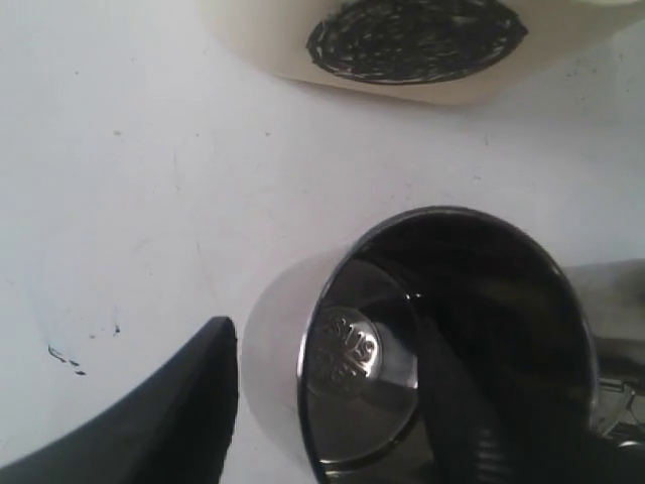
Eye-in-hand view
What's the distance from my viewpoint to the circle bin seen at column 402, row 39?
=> About 165 millimetres.
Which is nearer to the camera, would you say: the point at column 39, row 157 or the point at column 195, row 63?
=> The point at column 39, row 157.
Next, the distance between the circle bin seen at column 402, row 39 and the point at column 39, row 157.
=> About 130 millimetres.
